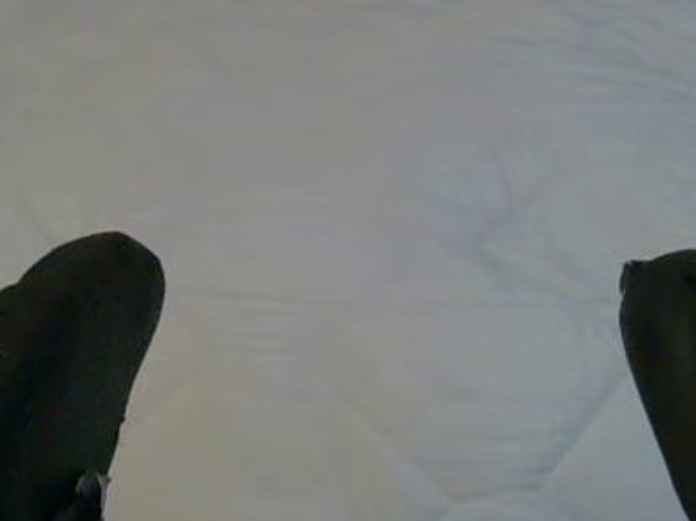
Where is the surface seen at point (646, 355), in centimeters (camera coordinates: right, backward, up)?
(3.8, -9.5, -1.2)

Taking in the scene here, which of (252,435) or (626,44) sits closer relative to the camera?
(252,435)

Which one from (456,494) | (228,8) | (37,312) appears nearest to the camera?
(37,312)

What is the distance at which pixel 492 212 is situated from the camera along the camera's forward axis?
0.396 meters

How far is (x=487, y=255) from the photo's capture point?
0.373m

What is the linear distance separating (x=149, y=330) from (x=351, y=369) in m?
0.240

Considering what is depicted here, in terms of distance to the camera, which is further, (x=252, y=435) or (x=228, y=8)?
(x=228, y=8)

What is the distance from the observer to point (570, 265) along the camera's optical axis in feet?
1.194

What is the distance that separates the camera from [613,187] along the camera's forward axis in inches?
15.74

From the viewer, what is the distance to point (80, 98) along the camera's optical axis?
0.531 metres

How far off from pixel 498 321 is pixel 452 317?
21mm

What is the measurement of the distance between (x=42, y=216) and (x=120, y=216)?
5.0 cm

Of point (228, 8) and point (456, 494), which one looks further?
point (228, 8)

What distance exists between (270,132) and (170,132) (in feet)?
0.226

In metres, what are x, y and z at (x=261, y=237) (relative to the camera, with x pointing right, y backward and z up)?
(-0.048, -0.400, 0.012)

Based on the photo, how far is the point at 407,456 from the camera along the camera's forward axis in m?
0.308

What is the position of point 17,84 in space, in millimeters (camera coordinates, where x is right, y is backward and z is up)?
(-258, -560, 137)

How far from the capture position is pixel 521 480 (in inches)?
11.77

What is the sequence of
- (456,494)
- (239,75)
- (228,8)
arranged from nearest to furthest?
(456,494), (239,75), (228,8)

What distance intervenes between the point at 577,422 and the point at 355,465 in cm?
9.3

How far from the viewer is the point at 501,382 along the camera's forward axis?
1.061ft

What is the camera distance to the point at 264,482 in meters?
0.307
